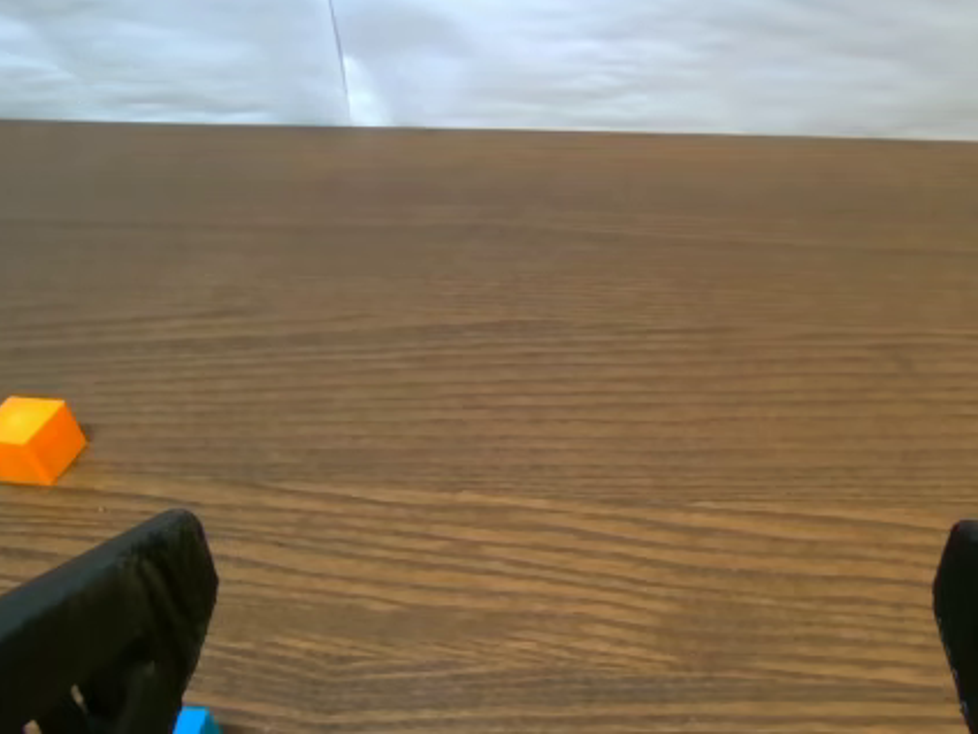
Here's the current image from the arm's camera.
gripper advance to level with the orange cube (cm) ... 17.1
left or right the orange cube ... left
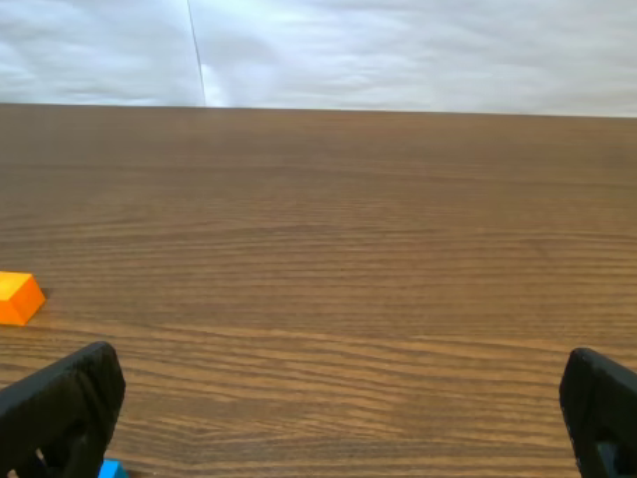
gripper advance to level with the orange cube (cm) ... 17.1
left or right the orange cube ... left
